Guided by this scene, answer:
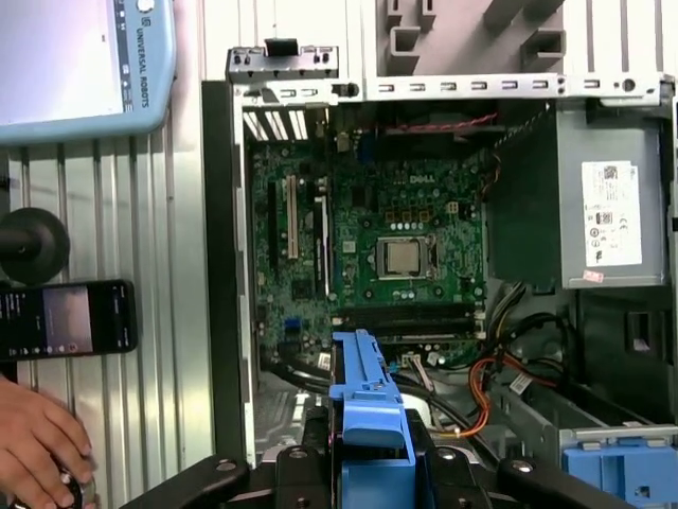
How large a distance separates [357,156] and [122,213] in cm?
26.5

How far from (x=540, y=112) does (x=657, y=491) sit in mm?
294

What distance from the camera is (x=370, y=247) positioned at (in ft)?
1.47

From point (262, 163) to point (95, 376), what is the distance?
29.8 cm

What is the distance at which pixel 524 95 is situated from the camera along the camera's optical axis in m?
0.29

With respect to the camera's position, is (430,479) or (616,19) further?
(616,19)

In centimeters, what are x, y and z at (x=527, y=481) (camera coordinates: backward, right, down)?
(-10.0, 4.5, 5.4)

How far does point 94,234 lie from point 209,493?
444 millimetres

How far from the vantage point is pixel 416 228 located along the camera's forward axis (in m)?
0.45

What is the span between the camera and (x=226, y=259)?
0.29m

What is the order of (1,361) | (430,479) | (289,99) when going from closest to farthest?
(430,479), (289,99), (1,361)

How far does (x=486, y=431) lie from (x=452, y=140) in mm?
277

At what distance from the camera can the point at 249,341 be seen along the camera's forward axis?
0.972 ft

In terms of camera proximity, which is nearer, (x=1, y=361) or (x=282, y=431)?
(x=282, y=431)

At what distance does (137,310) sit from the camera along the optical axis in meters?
0.46

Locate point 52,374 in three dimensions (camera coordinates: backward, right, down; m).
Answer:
(-0.458, -0.318, 0.127)

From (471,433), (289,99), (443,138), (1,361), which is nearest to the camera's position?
(289,99)

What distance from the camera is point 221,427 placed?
0.29 metres

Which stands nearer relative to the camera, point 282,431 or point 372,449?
point 372,449

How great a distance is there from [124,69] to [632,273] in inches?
19.50

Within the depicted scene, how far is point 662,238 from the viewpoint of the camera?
31.0 cm

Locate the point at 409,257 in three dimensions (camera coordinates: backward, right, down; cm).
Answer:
(-44.2, 7.4, -0.3)

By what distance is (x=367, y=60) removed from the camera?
1.517 feet
